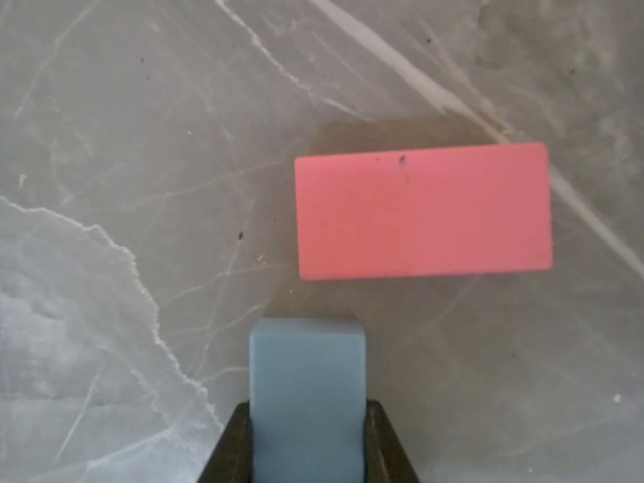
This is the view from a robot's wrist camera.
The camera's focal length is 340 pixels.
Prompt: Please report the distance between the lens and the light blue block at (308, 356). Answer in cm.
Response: 8.4cm

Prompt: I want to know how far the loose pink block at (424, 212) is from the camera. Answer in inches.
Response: 3.3in

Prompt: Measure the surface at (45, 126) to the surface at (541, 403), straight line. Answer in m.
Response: 0.160m

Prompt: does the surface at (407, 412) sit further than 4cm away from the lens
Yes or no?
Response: yes

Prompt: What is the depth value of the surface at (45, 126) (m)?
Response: 0.095m

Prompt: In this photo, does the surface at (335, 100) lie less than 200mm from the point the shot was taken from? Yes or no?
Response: yes

